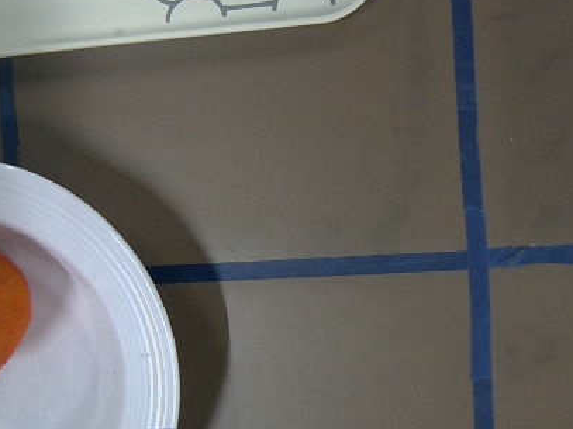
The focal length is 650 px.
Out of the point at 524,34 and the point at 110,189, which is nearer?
the point at 524,34

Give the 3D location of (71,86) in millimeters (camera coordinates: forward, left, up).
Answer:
(356, 115, 68)

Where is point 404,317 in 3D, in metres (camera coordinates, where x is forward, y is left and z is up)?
(0.338, -0.061, -0.053)

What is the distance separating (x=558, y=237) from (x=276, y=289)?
0.480 ft

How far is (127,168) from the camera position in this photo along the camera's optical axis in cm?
35.5

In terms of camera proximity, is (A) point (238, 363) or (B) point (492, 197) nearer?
(B) point (492, 197)

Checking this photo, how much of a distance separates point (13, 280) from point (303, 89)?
0.575 feet

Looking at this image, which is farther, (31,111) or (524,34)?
(31,111)

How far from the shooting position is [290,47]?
1.097 feet

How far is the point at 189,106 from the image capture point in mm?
346

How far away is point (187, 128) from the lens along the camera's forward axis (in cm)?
34.7

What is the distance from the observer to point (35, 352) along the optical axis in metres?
0.368

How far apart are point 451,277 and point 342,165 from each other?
0.263ft

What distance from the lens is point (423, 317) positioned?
0.336 m

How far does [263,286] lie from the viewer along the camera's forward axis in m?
0.349

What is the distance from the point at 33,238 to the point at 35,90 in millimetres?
81

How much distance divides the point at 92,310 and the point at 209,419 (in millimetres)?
86

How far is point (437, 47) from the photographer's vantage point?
323 millimetres

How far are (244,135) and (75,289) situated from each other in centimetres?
11.9

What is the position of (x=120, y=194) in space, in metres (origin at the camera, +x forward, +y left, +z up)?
(0.357, 0.089, 0.011)

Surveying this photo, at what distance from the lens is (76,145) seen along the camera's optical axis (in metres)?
0.359
